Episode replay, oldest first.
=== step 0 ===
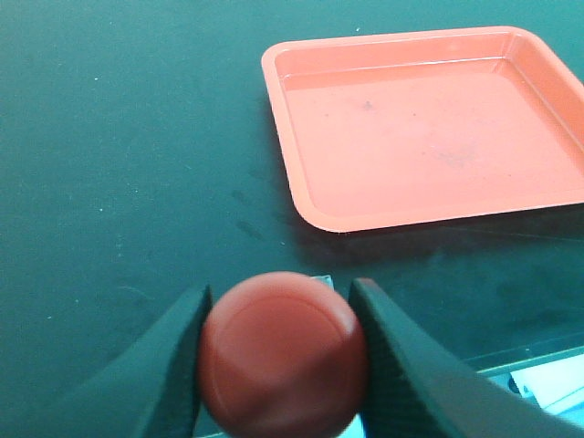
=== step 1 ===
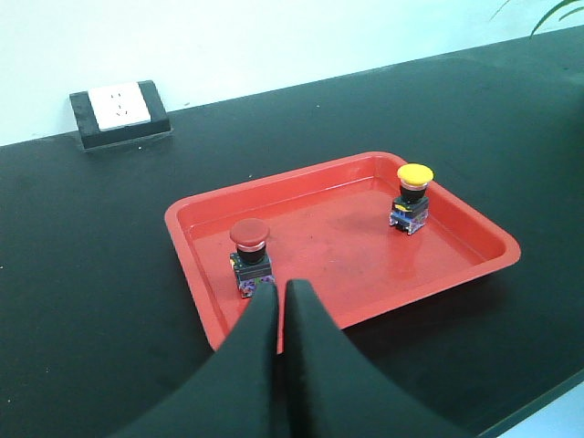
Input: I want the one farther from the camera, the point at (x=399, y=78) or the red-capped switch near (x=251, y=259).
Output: point at (x=399, y=78)
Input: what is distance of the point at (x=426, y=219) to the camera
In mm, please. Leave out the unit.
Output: 561
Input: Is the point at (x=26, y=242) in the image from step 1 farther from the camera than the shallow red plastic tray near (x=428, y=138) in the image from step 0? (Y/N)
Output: Y.
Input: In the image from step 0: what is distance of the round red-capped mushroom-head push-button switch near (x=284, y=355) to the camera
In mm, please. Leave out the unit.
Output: 91
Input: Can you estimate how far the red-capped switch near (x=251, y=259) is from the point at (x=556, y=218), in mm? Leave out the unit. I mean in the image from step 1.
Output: 387
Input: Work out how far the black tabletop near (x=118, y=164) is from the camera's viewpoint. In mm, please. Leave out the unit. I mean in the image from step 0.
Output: 434
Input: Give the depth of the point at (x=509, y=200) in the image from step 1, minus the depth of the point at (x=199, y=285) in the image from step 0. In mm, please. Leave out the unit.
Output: 237
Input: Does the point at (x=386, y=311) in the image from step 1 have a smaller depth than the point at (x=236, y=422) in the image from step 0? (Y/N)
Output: N.
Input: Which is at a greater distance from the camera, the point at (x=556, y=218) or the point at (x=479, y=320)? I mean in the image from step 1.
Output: point at (x=556, y=218)
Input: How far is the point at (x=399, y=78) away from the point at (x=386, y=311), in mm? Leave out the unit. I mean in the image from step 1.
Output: 713
